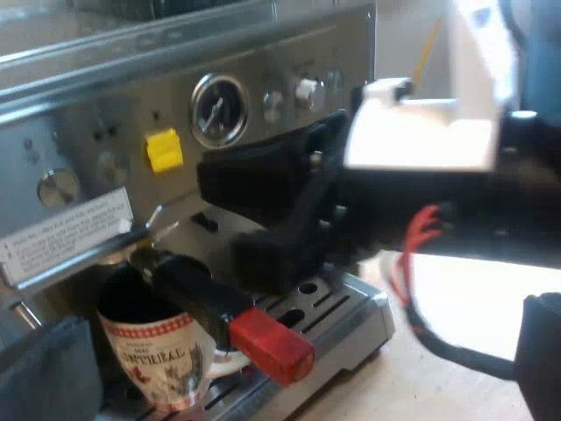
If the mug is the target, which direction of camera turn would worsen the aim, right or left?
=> right
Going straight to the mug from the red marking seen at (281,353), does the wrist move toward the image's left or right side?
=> left
